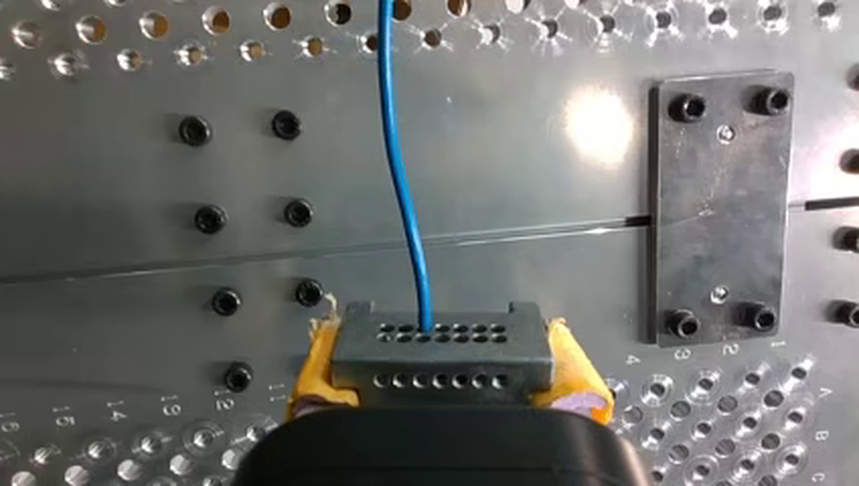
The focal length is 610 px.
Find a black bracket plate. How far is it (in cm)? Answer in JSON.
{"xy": [722, 207], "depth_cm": 22.6}
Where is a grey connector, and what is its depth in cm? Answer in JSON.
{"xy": [440, 343], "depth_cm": 11.3}
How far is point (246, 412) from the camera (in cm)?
23.6
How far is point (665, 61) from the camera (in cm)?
21.6
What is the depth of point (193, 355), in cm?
22.8
